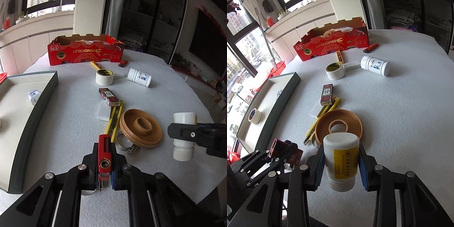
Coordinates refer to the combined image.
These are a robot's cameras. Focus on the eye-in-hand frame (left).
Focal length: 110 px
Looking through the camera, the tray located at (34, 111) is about 151 millimeters away.
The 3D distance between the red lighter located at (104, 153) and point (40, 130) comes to 150 millimeters.
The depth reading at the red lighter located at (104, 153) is 80 millimeters.
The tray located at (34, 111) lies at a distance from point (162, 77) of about 456 millimeters.
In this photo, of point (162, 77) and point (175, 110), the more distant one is point (162, 77).
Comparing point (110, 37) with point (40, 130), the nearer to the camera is point (40, 130).
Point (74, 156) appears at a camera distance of 147 millimeters.
